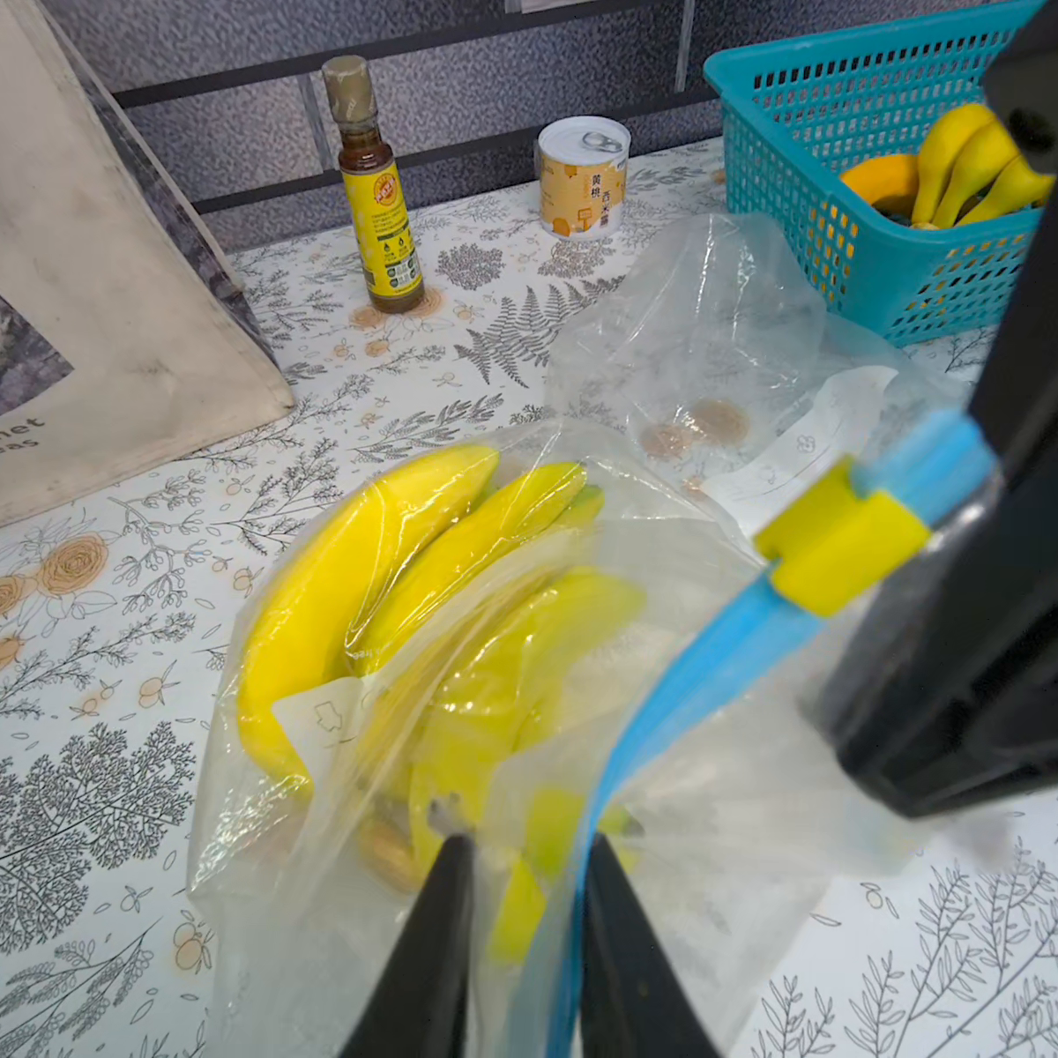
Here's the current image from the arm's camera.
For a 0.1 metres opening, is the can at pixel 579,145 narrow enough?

yes

